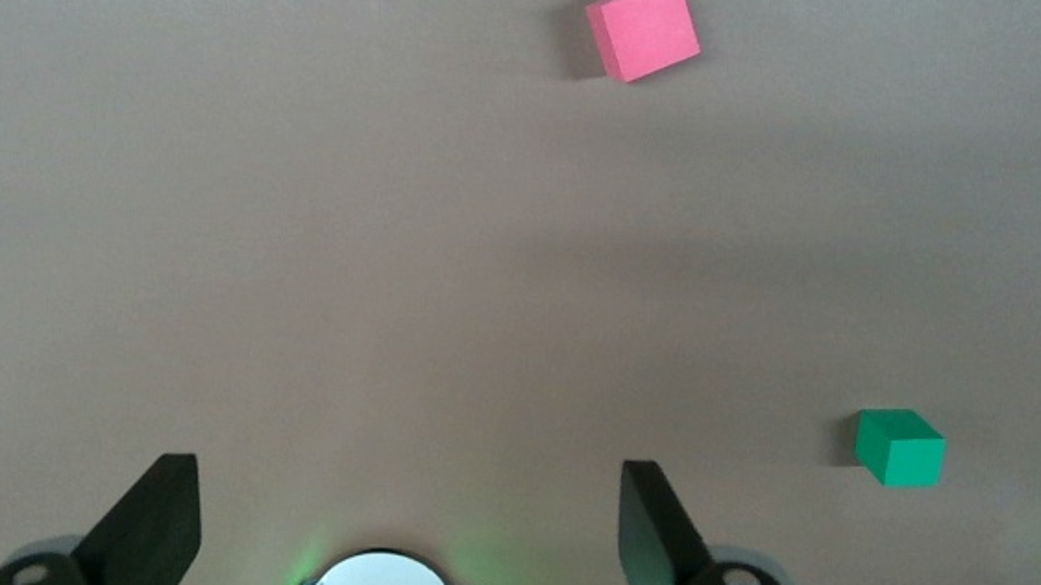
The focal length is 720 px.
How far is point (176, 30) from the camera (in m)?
0.574
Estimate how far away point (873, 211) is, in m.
0.622
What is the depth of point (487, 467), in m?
0.694
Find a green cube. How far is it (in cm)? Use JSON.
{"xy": [899, 445], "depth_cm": 63.4}
